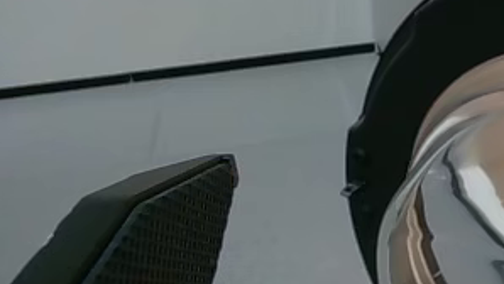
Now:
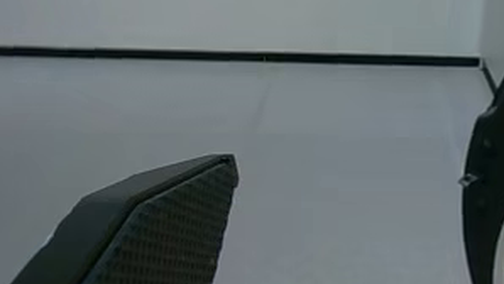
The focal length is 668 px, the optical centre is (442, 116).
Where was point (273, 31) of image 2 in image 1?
[156, 48]
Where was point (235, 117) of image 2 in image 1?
[130, 144]
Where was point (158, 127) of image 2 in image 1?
[47, 168]
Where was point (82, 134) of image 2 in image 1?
out of view
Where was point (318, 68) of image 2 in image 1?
[211, 78]
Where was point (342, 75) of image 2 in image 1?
[236, 82]
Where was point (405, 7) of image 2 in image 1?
[289, 4]
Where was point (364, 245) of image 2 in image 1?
[280, 254]
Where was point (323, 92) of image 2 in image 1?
[219, 102]
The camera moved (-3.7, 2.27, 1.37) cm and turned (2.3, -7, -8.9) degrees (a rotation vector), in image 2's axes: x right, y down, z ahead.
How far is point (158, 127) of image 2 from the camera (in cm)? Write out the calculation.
In image 1: (47, 168)
Lens distortion: too large to triangulate
Estimated depth ≈ 128.0 cm
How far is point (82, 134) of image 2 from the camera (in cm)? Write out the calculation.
In image 1: out of view, so can't triangulate
Estimated depth ≈ 123.2 cm
